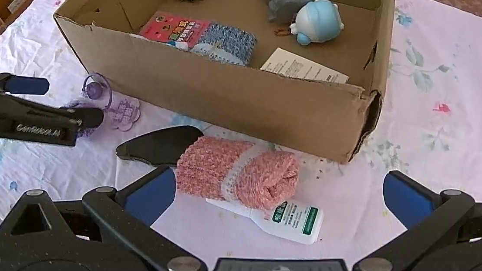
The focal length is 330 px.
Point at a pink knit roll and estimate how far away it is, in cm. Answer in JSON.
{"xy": [240, 172], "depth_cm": 21.5}
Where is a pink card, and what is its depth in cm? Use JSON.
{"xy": [174, 29], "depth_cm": 35.5}
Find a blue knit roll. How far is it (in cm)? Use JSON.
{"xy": [229, 44], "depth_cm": 30.3}
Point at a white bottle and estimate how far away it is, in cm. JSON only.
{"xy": [292, 218], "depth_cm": 22.8}
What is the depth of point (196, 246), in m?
0.23
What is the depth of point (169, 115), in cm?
30.0
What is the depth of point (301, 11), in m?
0.33
